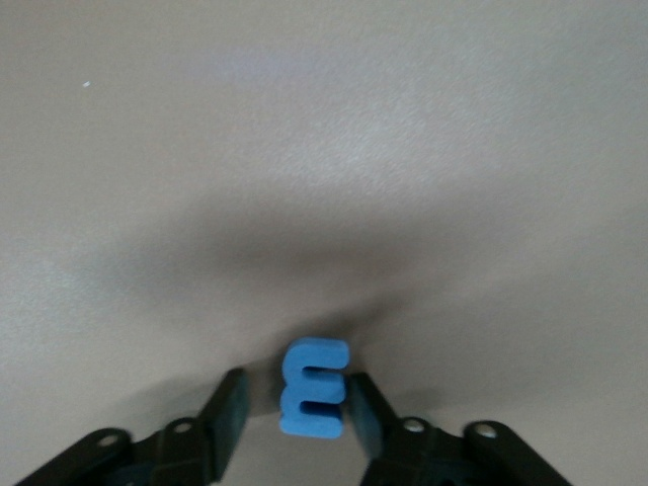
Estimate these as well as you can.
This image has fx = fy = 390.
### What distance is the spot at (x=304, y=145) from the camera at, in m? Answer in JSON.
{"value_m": 0.138}

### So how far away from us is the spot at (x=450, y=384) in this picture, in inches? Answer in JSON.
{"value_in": 5.7}

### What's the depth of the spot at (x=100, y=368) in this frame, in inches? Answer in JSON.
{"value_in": 6.0}

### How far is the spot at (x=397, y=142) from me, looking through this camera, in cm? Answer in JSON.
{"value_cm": 13.6}

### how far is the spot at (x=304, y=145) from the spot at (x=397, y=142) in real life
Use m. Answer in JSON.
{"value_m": 0.033}

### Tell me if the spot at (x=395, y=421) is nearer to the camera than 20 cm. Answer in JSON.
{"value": true}

